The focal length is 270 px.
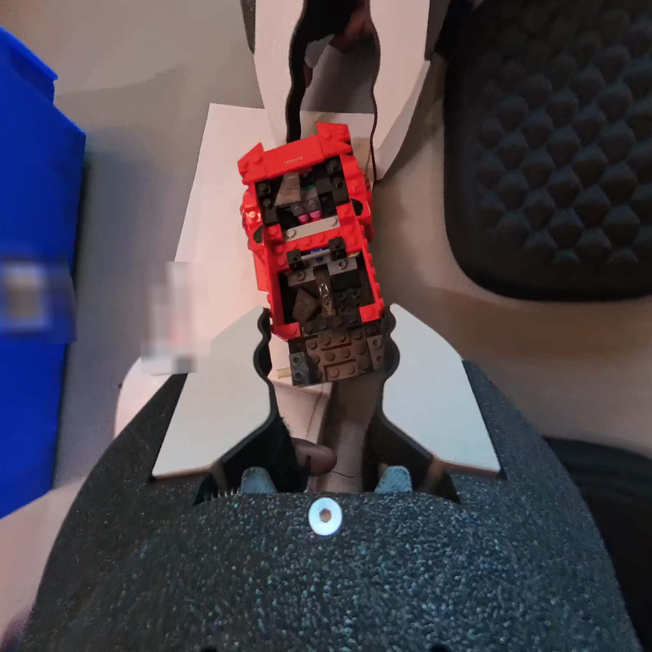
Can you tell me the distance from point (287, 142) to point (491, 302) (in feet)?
0.501

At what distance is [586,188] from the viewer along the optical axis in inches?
5.42

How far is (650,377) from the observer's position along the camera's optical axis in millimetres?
141

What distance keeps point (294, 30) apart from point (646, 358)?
0.798 ft

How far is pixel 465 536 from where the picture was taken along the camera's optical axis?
4.7cm

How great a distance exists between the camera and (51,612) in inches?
1.69

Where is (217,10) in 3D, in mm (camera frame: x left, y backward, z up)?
(84, -212, 244)

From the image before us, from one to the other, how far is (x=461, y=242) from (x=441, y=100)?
0.100 m

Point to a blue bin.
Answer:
(32,247)

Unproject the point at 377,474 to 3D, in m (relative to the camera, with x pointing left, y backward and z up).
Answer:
(-0.029, -0.158, -0.086)

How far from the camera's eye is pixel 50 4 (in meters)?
0.243

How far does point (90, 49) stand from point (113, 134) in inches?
3.40

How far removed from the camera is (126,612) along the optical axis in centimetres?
4.0

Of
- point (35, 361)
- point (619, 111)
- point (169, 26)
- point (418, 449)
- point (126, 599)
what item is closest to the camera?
point (126, 599)

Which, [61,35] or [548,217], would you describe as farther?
[61,35]

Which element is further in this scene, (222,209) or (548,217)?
(222,209)

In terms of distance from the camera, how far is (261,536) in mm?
47

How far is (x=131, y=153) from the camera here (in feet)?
0.695

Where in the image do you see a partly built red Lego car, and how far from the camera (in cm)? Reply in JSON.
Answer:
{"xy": [310, 225], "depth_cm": 15.3}
